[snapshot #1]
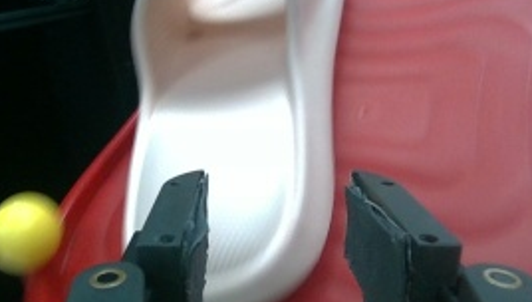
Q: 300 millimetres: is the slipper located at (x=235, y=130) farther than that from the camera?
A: nope
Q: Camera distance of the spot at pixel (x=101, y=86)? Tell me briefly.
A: Maybe 1374 millimetres.
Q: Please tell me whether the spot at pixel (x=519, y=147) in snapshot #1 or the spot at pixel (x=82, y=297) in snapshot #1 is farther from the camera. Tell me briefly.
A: Probably the spot at pixel (x=519, y=147) in snapshot #1.
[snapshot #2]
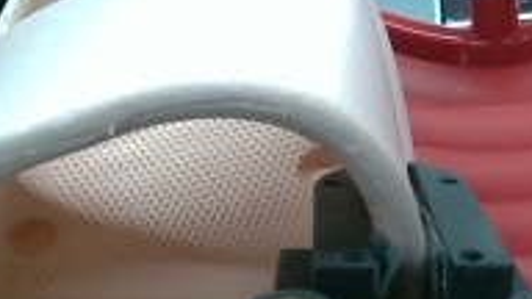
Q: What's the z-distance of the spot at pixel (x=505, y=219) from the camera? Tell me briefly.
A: About 174 millimetres from the camera.
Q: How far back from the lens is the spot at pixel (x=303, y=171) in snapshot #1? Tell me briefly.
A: Its depth is about 187 millimetres.
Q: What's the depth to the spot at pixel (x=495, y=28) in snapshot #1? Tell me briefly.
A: 225 millimetres from the camera.
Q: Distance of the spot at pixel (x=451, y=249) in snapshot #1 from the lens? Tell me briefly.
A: Estimated at 71 millimetres.
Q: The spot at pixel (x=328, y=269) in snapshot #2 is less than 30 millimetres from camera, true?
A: nope
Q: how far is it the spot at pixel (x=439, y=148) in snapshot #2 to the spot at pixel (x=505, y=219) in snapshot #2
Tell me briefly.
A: It comes to 36 millimetres.
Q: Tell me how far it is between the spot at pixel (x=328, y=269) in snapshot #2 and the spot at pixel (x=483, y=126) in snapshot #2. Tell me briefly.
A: Roughly 141 millimetres.
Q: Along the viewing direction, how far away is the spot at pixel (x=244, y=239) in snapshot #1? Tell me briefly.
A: Looks like 184 millimetres.
